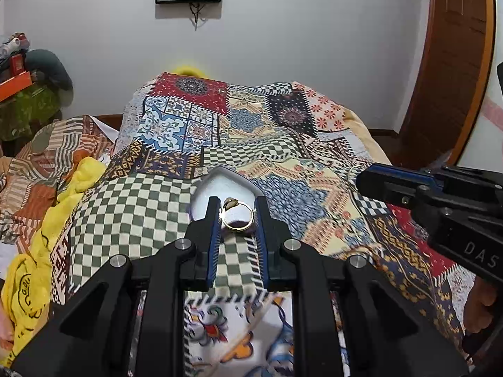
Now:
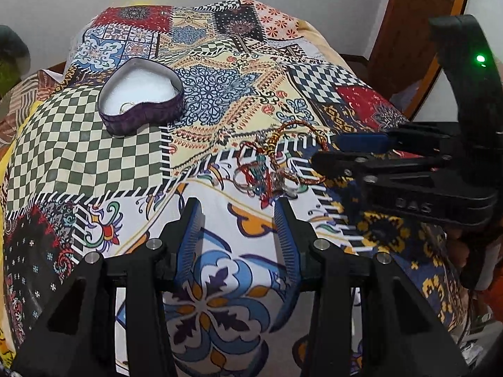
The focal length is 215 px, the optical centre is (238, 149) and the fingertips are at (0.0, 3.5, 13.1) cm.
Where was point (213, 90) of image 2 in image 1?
[288, 204]
